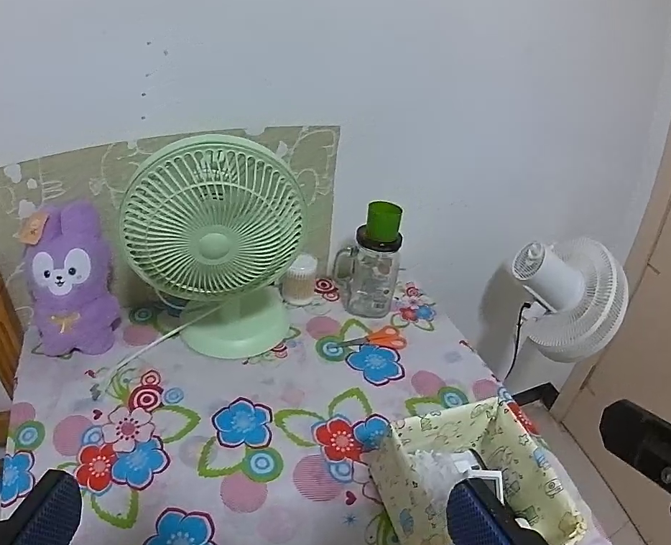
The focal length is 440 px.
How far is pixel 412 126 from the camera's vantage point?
2.438 feet

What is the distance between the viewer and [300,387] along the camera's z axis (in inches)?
23.04

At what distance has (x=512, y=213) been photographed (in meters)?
0.960

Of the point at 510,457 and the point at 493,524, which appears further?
the point at 510,457

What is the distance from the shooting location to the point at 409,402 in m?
0.584

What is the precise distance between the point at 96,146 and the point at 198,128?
15.0cm

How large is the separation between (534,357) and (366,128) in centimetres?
106.5

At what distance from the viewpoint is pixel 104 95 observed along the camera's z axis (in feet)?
1.687

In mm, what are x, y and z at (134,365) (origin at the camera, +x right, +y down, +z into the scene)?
(-289, 130, 581)

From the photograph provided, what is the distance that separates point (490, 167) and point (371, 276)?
15.30 inches

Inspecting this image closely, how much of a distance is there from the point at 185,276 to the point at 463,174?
59.3 cm

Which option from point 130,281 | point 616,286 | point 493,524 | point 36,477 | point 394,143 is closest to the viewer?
point 493,524

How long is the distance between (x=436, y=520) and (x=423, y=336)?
0.395 m

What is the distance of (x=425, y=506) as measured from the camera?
35.1 cm

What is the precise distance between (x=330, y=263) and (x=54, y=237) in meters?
0.486

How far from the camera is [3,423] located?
2.080 ft

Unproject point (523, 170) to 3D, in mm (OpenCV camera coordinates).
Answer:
(419, -236, 902)

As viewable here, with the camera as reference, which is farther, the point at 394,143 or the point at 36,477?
the point at 394,143

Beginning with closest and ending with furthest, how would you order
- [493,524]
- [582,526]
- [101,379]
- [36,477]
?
[493,524] → [582,526] → [36,477] → [101,379]

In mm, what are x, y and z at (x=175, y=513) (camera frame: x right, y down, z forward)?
(-167, 257, 399)

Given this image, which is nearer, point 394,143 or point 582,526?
point 582,526

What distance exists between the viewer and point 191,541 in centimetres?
37.5

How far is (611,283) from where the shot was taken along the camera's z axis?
81.6 cm
